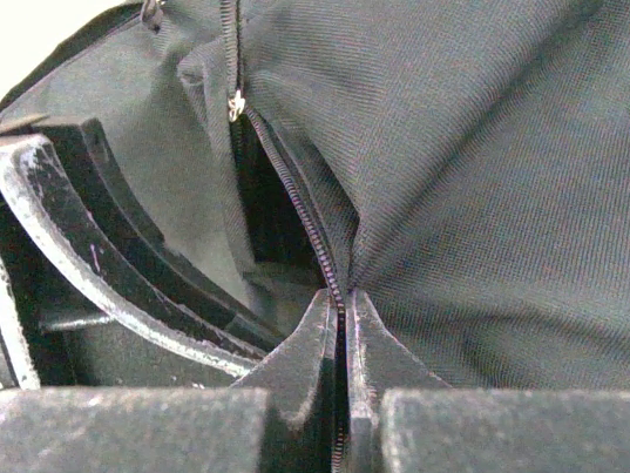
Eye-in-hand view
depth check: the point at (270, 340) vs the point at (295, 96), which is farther The point at (295, 96) is further.
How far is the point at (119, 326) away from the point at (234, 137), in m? About 0.086 m apart.
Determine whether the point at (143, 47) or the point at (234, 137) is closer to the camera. It's the point at (234, 137).
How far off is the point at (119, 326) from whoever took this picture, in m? Maybe 0.118 m.
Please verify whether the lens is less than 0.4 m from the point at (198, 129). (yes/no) yes
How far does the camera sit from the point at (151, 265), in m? It's roughly 0.127 m from the lens.
